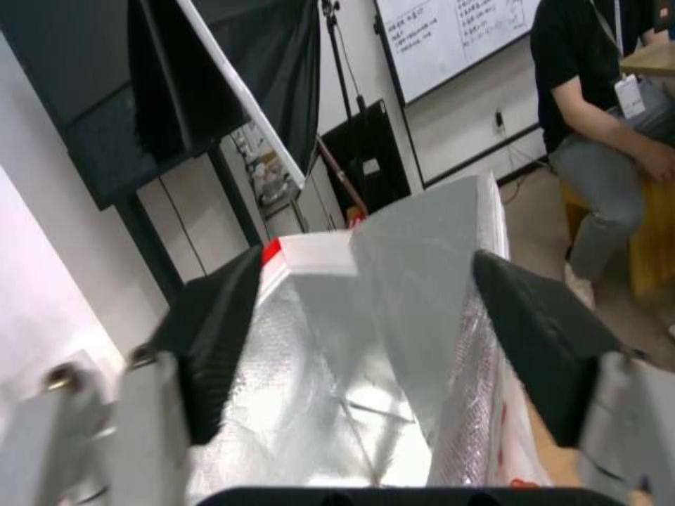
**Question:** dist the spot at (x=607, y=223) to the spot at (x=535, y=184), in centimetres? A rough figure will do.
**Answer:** Somewhere around 139 centimetres.

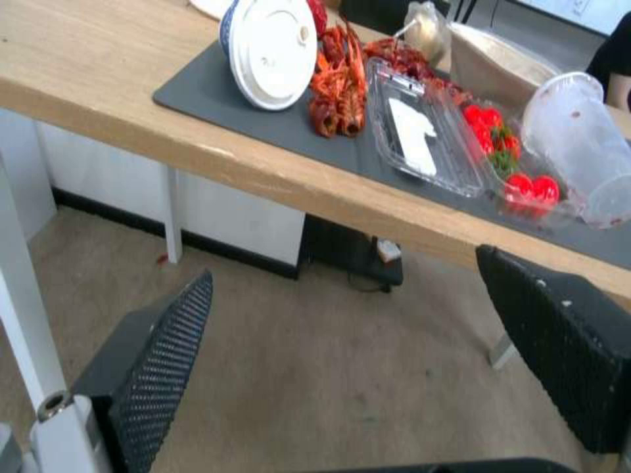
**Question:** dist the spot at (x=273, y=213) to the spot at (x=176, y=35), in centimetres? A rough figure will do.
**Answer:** Somewhere around 70 centimetres.

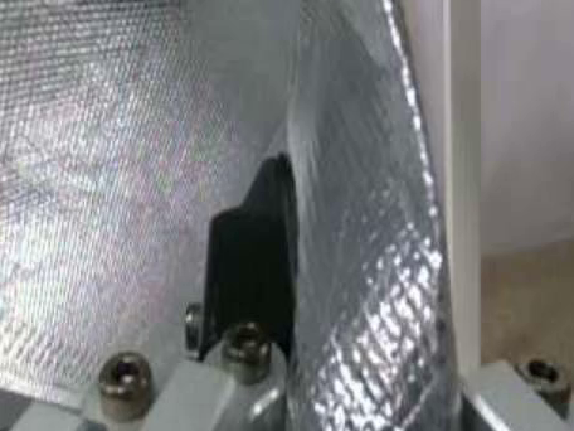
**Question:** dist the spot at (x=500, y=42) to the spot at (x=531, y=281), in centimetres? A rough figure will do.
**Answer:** Somewhere around 40 centimetres.

